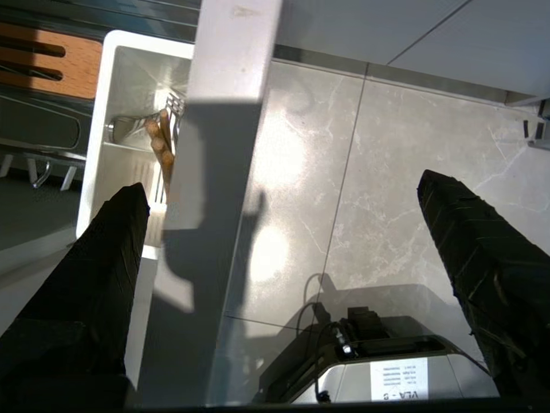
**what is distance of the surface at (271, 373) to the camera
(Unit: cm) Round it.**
About 90cm.

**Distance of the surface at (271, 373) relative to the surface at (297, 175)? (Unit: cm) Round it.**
About 48cm.

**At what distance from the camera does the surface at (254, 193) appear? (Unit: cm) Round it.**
About 85cm.

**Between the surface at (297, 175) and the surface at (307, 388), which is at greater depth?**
The surface at (297, 175).

